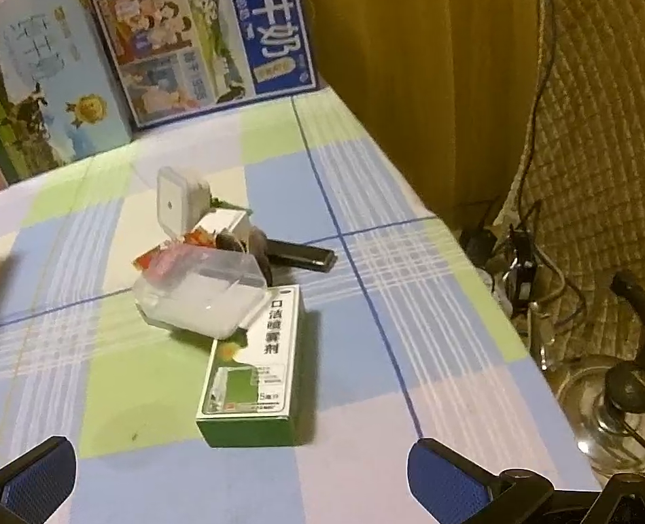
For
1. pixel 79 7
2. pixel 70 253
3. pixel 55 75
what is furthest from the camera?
pixel 55 75

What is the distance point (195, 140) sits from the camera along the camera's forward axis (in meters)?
0.664

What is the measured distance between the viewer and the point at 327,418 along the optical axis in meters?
0.312

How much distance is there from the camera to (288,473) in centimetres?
28.3

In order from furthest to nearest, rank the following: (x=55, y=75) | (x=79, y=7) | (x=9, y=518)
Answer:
(x=55, y=75) → (x=79, y=7) → (x=9, y=518)

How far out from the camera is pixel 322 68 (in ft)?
2.708

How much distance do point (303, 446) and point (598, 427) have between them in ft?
1.056

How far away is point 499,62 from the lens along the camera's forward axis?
905 mm

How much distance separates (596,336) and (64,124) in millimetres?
888

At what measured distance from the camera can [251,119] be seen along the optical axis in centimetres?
69.0

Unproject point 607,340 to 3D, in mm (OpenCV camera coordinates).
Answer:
(478, 113, 738)

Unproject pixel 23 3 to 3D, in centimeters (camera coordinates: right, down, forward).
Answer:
(-37.2, -35.7, 52.1)

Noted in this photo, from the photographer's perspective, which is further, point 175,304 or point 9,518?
point 175,304

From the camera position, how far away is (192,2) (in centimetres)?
62.6

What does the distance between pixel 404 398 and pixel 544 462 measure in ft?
0.332

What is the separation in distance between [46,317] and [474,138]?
85.9 centimetres

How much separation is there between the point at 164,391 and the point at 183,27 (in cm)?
52.9

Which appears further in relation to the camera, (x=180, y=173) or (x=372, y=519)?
(x=180, y=173)

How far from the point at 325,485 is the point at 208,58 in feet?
2.002

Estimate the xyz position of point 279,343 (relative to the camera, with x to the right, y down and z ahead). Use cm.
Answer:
(-2.8, 5.3, 32.5)

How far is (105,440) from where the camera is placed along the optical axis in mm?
312

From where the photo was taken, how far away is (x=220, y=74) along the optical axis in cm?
70.0

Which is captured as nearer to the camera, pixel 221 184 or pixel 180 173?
pixel 180 173
